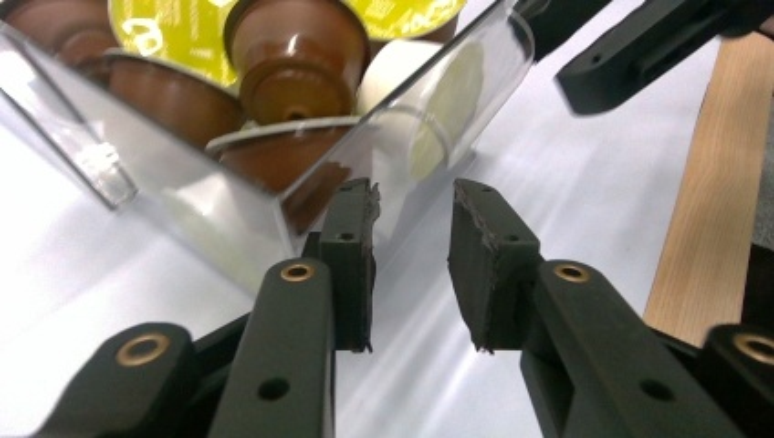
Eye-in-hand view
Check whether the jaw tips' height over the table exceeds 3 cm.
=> yep
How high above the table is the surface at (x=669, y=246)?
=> 0.0 cm
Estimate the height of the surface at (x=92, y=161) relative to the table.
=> 3.2 cm
